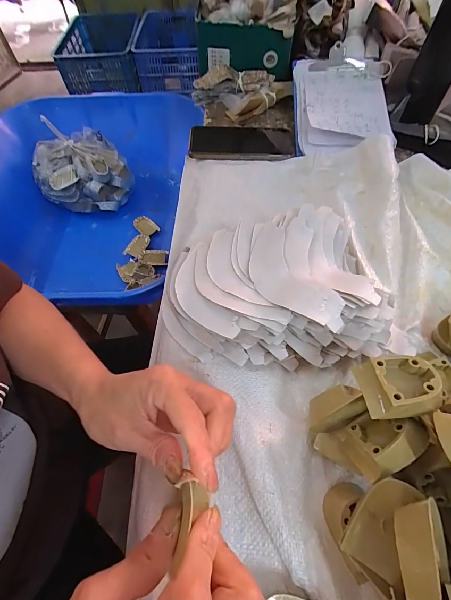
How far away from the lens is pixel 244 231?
32.0cm

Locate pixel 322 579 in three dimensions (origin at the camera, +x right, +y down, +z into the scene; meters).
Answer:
(0.068, 0.197, 0.209)

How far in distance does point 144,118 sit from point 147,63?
3.729ft

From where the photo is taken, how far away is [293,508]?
22.8 centimetres

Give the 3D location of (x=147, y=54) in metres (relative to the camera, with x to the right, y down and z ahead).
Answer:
(-0.407, -1.285, 1.554)

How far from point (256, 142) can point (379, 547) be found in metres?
0.524

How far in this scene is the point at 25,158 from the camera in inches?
27.90

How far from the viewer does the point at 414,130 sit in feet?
1.615

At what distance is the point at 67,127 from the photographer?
77.5cm

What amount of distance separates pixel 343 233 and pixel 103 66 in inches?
74.90

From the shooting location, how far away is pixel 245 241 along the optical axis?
0.313 m

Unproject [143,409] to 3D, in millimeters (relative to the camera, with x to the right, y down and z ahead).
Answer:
(-56, 75, 202)

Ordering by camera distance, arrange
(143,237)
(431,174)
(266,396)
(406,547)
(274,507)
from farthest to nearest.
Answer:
(143,237) → (431,174) → (266,396) → (274,507) → (406,547)

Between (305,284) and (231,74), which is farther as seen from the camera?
(231,74)

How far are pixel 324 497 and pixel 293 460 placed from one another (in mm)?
34

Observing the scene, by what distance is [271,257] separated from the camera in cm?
29.1

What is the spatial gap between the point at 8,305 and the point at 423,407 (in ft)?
1.143

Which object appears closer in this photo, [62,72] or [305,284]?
[305,284]

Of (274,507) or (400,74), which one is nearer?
(274,507)

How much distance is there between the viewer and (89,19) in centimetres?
178.8

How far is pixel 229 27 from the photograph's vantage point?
52.2 centimetres

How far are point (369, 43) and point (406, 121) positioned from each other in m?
0.172

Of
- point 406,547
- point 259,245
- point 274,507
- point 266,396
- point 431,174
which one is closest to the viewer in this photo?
point 406,547
